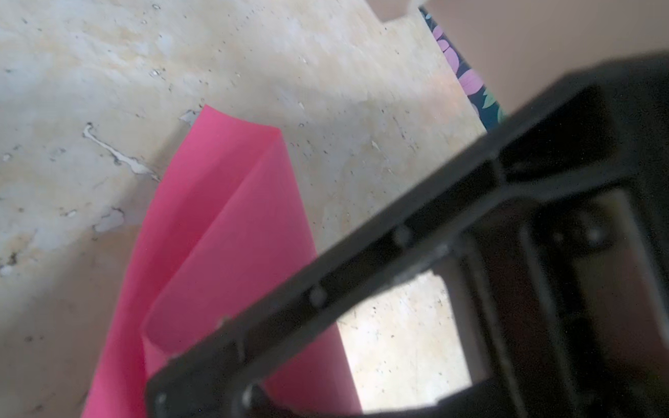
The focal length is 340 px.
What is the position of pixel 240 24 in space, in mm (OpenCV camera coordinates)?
(-59, -105, 220)

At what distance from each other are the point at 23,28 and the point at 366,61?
10.19 inches

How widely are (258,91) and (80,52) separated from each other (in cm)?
8.6

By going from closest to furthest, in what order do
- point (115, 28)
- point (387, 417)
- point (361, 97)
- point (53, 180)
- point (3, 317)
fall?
point (387, 417)
point (3, 317)
point (53, 180)
point (115, 28)
point (361, 97)

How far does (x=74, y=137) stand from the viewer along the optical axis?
4.75 inches

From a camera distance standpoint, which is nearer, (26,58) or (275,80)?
(26,58)

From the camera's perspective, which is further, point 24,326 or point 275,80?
point 275,80

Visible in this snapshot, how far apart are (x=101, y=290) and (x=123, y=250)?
0.015 meters

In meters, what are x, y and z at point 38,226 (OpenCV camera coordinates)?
(-0.091, 0.005, 0.101)

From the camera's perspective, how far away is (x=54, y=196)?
0.353 ft

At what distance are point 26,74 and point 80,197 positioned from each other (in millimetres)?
46

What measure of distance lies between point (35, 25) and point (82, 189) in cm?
6.5

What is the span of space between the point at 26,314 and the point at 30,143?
5.4cm

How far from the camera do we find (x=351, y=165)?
0.237 meters

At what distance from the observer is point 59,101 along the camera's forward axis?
0.123 meters

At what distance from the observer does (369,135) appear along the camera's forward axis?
0.275m

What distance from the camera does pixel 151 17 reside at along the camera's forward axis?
0.563 ft

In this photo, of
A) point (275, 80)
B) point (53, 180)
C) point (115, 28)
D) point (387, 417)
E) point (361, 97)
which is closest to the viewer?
point (387, 417)

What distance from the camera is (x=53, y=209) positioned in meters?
0.106

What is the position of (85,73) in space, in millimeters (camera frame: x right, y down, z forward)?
(-97, -49, 134)

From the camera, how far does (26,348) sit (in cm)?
8.6

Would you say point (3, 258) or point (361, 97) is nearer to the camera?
point (3, 258)

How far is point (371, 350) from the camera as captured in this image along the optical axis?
173mm
